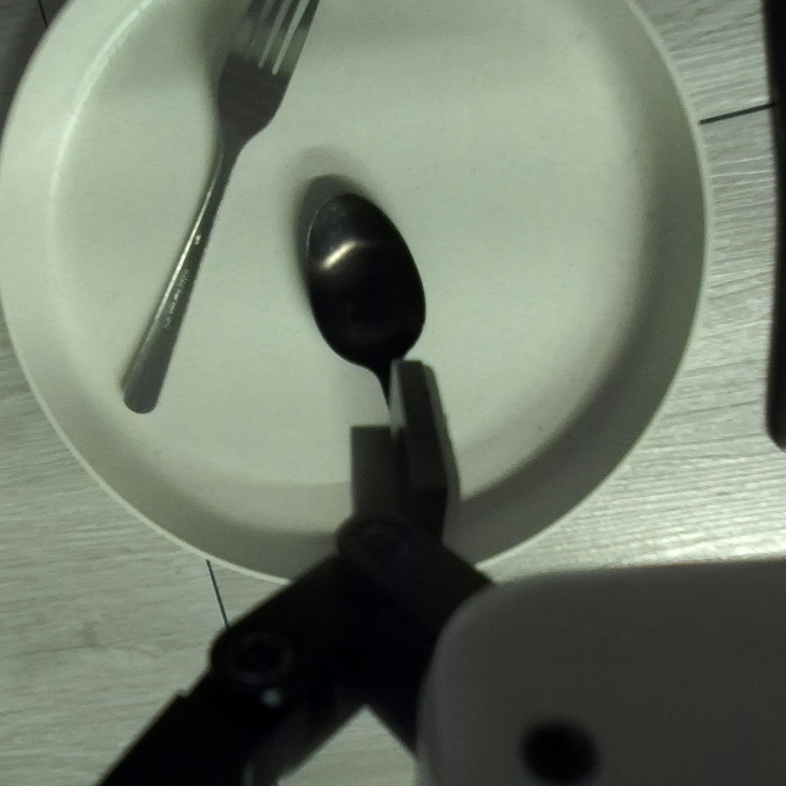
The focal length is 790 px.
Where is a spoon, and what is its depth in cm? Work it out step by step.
Position in the image: (361, 271)
Edge pixels: (314, 316), (418, 272)
Size in the image = sqrt((418 - 314)^2 + (316 - 272)^2) = 113 px
True size ≈ 4.1 cm
Distance = focal length * true size / size in the image = 790 * 4.1 / 113 = 28.7 cm
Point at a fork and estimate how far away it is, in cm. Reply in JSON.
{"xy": [254, 77], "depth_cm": 27.0}
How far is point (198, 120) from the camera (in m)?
0.288
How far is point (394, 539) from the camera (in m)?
0.109
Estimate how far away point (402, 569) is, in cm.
10.4
